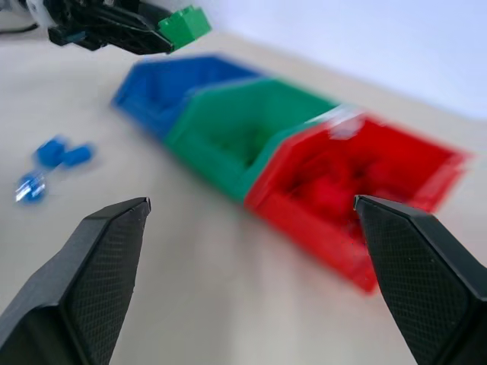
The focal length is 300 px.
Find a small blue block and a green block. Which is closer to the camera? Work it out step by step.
Small blue block: pixel (81, 153), depth ≈ 31.6 cm
Green block: pixel (188, 24), depth ≈ 24.5 cm
Depths: 24.5 < 31.6
Closer to the camera: green block
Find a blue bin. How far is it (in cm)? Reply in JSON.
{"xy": [156, 90], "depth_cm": 40.4}
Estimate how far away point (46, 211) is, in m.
0.259
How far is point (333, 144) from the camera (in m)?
0.304
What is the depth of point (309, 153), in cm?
27.7
